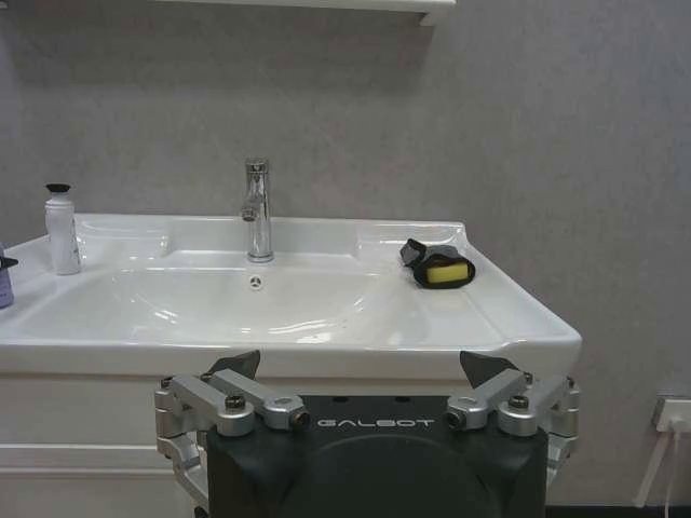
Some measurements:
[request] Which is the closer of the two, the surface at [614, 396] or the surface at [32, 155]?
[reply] the surface at [32, 155]
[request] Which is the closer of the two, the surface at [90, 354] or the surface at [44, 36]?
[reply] the surface at [90, 354]
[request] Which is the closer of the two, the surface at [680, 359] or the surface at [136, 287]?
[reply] the surface at [136, 287]
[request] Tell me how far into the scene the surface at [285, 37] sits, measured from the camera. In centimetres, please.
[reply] 75.9 cm
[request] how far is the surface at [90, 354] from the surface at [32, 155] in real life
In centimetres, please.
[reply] 59.6 cm
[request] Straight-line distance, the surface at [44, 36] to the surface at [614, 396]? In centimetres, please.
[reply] 141.5 cm
